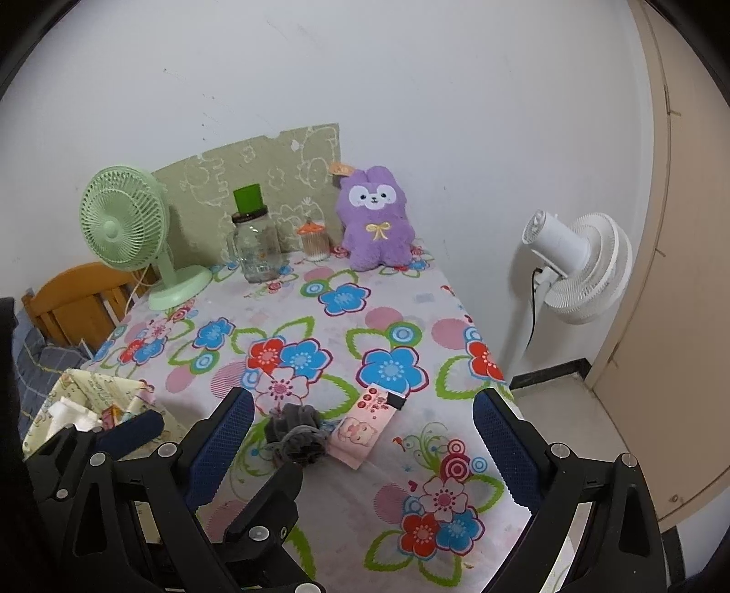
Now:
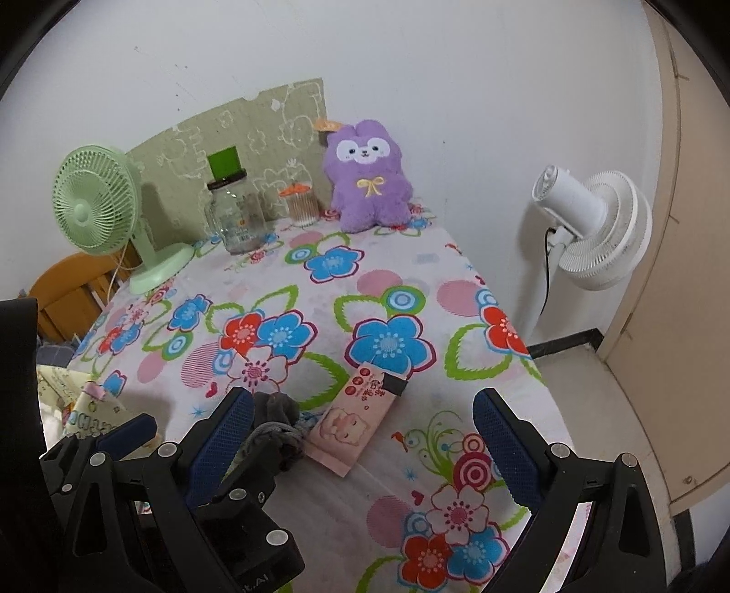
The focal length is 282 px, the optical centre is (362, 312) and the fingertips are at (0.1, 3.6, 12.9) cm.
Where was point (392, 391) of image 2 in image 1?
[394, 406]
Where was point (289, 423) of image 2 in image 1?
[316, 427]
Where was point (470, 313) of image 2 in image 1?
[458, 346]
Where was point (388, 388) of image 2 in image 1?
[390, 403]
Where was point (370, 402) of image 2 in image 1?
[377, 414]
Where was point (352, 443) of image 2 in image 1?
[363, 444]
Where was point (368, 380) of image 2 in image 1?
[375, 397]
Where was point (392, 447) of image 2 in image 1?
[393, 448]
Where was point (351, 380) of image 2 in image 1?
[361, 397]
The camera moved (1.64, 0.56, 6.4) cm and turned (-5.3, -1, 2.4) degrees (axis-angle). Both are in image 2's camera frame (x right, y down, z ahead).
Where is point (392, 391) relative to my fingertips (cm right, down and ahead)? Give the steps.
Same point in image 1: (394, 406)
Lens distortion: too large to triangulate
Depth ≈ 20.9 cm
Right of the camera ≈ 2.3 cm
Down from the camera ≈ 6.0 cm
Offset = (right, down, depth) - fingertips = (2.3, 6.0, 20.9) - (0.1, 3.6, 12.9) = (2.2, 2.4, 8.0) cm
Between the fingers? no
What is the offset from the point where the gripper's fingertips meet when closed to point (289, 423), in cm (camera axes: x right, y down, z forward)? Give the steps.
Same point in image 1: (316, 427)
Lens distortion: small
Corrected for the turn = (316, 427) rotated by (5.3, 1, -2.4) degrees = (327, 399)
Disparity in x = 327 - 289 = 38 px
Pixels from centre = 327 - 362 = -35 px
Depth = (focal length · move right - pixels from centre · move ahead) / disparity = (282 · 1.64 - (-35) · 6.4) / 38 = (462.48 - (-224)) / 38 = 686.48 / 38 = 18.1 cm
Right of the camera ≈ -5.1 cm
Down from the camera ≈ 7.8 cm
Offset = (right, down, depth) - fingertips = (-5.1, 7.8, 18.1) - (0.1, 3.6, 12.9) = (-5.2, 4.2, 5.2) cm
Between the fingers? no
